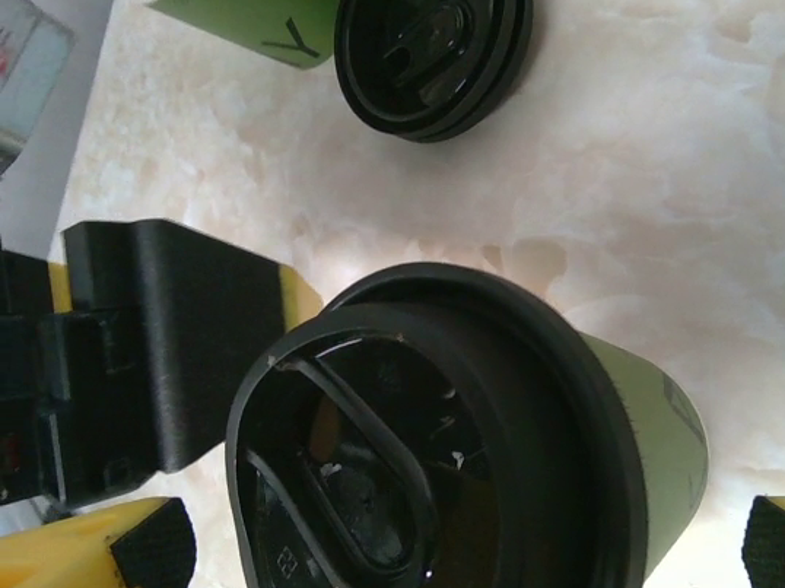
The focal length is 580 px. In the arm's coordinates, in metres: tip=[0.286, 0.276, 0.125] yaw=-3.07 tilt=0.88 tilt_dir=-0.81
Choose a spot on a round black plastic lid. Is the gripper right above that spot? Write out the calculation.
Round black plastic lid: pixel (432, 25)
Going straight down, the gripper lands at: (471, 526)
Error right in the image ~ -0.082 m
Error up in the image ~ 0.180 m
Image right, in the arm's axes = (cos(yaw), sin(yaw)) = (cos(-3.07), sin(-3.07)) = (-0.997, -0.072)
Image up, in the arm's axes = (-sin(yaw), cos(yaw)) = (0.072, -0.997)
Move = error right * image right + error up * image up = -0.082 * (-0.997, -0.072) + 0.180 * (0.072, -0.997) = (0.095, -0.174) m
Goal = tip + move = (0.286, 0.276) + (0.095, -0.174) = (0.381, 0.102) m
Length of the move = sqrt(0.095**2 + (-0.174)**2) = 0.198 m
Lined up (within 0.02 m)? 0.198 >= 0.02, so no
